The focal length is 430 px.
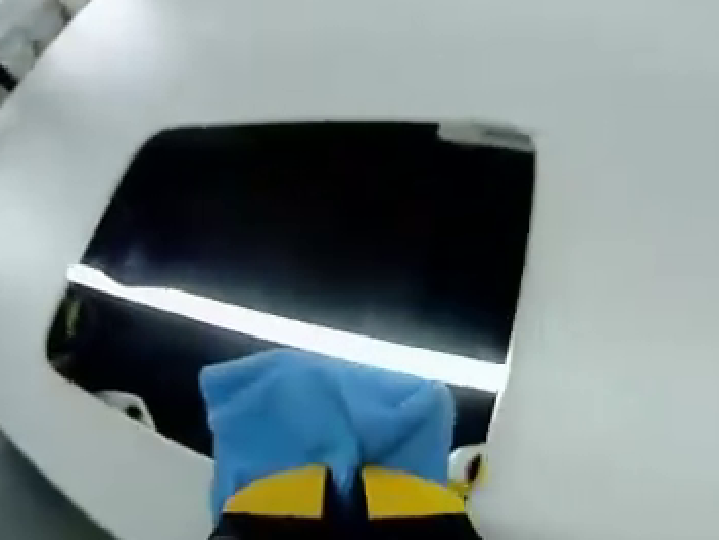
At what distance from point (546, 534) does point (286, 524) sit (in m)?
0.08

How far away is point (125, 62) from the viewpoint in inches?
13.35

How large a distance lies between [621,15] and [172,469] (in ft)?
1.10

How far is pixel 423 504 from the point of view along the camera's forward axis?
90 mm

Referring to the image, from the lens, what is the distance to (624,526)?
0.10 meters

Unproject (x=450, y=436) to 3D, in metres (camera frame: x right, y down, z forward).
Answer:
(0.027, 0.048, 0.116)

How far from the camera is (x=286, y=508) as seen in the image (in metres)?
0.09

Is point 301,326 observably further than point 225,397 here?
Yes

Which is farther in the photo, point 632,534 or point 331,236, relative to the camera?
point 331,236

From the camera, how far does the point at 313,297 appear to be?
157 mm

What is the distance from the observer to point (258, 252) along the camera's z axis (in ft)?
0.57

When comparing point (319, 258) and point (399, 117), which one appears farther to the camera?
point (399, 117)

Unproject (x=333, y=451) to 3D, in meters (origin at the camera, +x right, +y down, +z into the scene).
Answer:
(-0.006, 0.049, 0.110)

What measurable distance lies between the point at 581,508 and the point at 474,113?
16.5 centimetres

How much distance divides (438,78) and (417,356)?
142 mm

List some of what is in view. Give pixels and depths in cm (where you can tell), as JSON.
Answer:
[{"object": "blue cloth", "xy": [321, 414], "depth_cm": 11.6}, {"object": "mirror", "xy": [321, 236]}]

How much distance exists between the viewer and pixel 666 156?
148mm

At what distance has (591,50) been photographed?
0.18m
